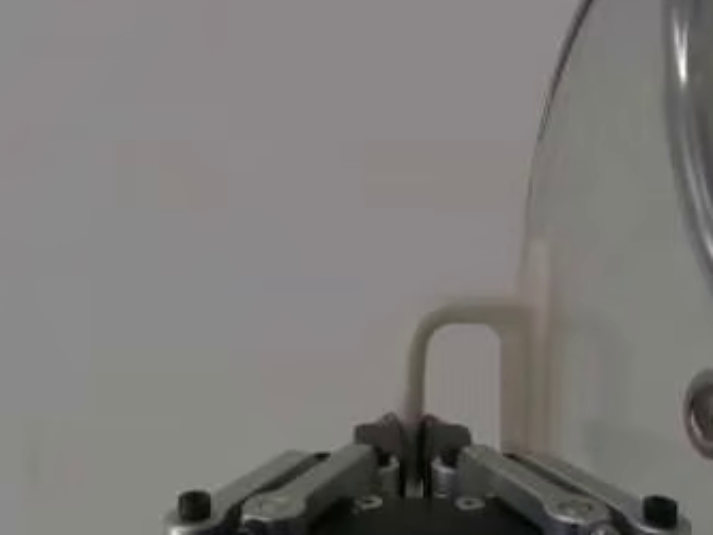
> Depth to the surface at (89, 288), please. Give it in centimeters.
The camera is 49.2 cm from the surface at (89, 288).
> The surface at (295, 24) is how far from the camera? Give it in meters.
Looks like 0.476 m.
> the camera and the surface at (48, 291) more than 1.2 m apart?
no
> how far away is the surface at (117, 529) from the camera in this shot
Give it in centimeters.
Maybe 50.7 cm.
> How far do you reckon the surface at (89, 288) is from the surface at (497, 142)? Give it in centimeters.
The distance is about 29.9 cm.
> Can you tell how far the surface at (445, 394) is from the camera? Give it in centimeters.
It's roughly 50.2 cm from the lens.
